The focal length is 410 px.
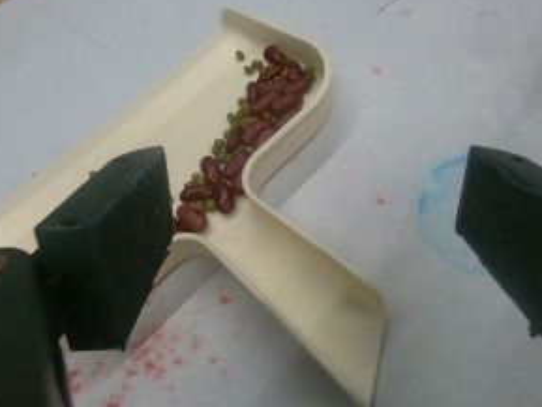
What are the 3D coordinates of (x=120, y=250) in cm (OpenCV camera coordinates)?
(-3.0, 0.9, 8.2)

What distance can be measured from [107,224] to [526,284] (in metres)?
0.085

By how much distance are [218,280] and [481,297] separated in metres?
0.091

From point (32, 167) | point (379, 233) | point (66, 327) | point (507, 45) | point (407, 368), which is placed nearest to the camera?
point (66, 327)

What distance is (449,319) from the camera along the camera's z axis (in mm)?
124

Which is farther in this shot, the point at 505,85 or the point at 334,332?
the point at 505,85

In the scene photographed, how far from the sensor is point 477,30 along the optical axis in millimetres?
185

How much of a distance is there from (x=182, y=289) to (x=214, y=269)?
0.014m

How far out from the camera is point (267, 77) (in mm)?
197

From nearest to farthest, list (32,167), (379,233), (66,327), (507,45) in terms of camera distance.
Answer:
1. (66,327)
2. (379,233)
3. (507,45)
4. (32,167)

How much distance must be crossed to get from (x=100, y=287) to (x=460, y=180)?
0.416ft

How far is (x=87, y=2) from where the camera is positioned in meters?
0.302

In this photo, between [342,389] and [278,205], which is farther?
[278,205]

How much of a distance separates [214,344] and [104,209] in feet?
0.261

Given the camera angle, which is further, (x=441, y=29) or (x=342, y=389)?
(x=441, y=29)

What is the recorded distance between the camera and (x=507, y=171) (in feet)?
0.286

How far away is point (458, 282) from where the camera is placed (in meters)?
0.129

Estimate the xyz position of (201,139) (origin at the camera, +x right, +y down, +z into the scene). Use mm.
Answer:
(-33, -30, 195)

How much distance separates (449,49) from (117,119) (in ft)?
0.552

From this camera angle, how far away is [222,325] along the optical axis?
14.4 cm

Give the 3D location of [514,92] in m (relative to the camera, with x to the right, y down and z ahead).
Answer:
(0.101, -0.046, 0.162)

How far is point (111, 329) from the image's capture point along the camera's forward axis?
7.9 centimetres

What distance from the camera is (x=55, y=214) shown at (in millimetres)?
79
